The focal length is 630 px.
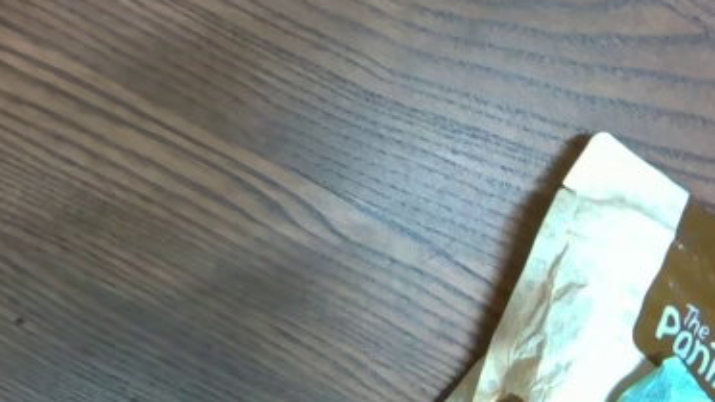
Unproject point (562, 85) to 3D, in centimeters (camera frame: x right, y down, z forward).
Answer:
(7.8, -4.4, 24.9)

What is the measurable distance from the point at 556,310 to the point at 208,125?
141 mm

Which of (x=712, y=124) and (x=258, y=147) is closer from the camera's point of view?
(x=258, y=147)

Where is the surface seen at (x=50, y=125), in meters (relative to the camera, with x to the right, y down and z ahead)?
(-0.114, -0.028, 0.225)

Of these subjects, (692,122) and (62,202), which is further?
(692,122)

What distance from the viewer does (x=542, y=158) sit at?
24.9cm

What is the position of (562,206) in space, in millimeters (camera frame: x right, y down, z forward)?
(73, 2, 233)

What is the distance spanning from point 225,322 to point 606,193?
0.150m

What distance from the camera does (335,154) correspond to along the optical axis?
23.8cm

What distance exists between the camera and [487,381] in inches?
9.34

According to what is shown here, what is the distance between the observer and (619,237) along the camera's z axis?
234mm

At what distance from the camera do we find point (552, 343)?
0.727 feet

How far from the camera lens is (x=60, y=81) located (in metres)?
0.225

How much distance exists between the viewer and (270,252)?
0.774 ft

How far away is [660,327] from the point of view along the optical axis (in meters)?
0.229

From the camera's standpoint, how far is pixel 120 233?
229mm

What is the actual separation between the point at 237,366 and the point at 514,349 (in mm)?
104

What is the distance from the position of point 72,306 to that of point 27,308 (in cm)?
1.7

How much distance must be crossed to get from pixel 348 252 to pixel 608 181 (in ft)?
0.328

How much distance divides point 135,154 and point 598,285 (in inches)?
6.84
